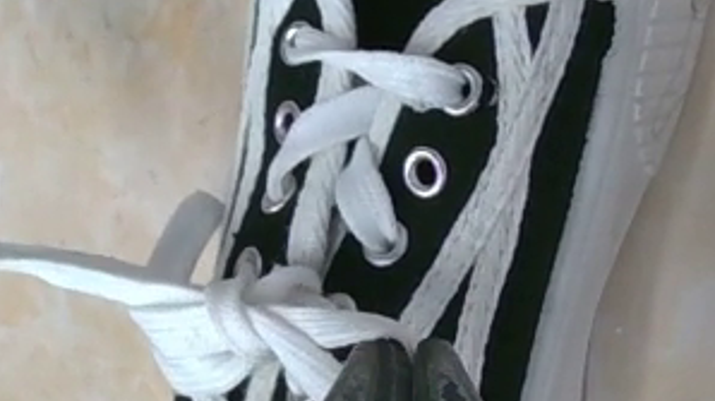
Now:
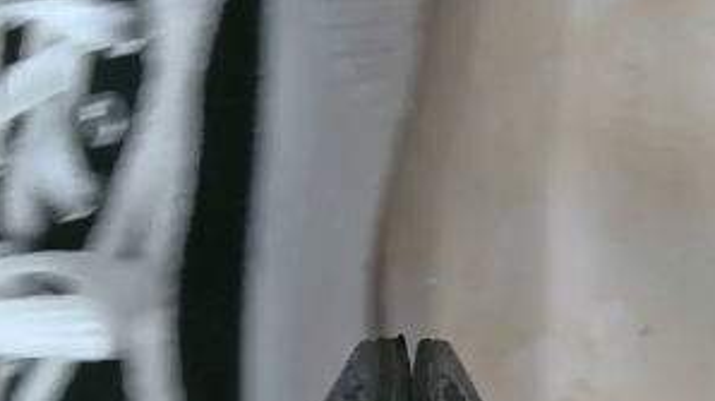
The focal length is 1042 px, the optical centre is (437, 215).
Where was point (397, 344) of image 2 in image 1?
on the gripper
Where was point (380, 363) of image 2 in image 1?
on the gripper
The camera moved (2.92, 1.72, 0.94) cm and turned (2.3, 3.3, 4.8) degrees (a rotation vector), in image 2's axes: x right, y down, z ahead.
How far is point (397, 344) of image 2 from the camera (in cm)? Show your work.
Match in image 1: it moves with the camera, so can't triangulate
Depth ≈ 14.0 cm
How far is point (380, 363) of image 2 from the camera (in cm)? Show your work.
Match in image 1: it moves with the camera, so can't triangulate
Depth ≈ 12.8 cm
